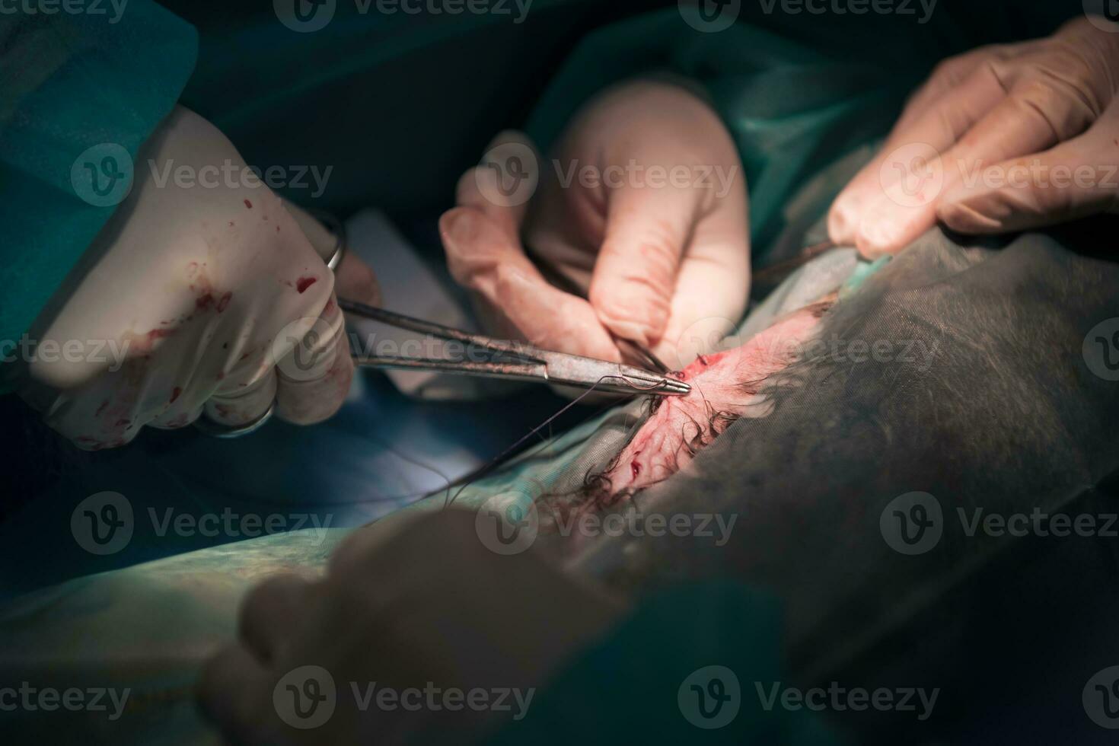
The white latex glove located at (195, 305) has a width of 105 mm.
